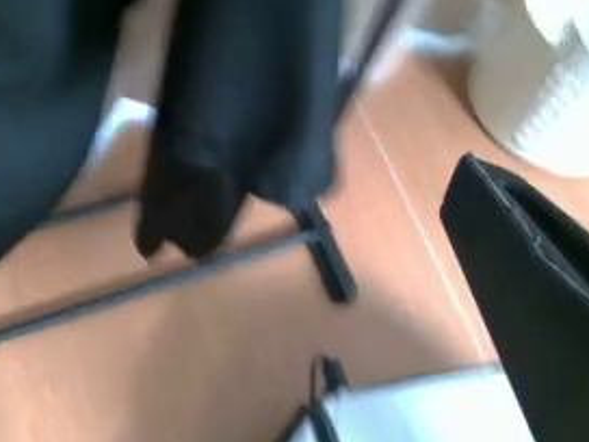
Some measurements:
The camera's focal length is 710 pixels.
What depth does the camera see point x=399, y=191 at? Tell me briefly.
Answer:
Point x=399, y=191 is at a depth of 1.38 m.
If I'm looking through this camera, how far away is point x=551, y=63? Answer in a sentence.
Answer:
The distance between the camera and point x=551, y=63 comes out to 1.22 m.
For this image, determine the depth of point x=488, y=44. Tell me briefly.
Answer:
The range from the camera to point x=488, y=44 is 1.37 m.
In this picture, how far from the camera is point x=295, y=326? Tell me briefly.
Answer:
Point x=295, y=326 is at a depth of 1.21 m.
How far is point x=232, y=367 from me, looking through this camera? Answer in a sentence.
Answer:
Relative to the camera, point x=232, y=367 sits at a depth of 1.15 m.
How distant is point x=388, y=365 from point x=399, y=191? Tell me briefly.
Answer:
The estimated distance from point x=388, y=365 to point x=399, y=191 is 0.33 m.
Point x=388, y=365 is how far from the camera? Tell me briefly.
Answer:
The distance between the lens and point x=388, y=365 is 1.22 m.
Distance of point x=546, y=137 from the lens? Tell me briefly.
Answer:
Measured from the camera, point x=546, y=137 is 1.33 m away.
